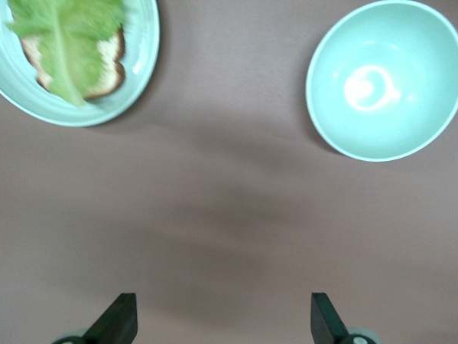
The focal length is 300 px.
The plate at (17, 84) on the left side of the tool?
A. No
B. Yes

B

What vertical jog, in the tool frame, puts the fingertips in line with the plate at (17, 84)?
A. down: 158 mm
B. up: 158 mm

B

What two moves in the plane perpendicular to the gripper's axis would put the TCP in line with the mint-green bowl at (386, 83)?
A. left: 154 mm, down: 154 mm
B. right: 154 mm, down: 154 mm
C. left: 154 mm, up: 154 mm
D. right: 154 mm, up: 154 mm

D

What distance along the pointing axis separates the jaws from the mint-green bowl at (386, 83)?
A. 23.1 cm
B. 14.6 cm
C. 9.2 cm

B

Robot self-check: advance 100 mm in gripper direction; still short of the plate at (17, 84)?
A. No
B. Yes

B

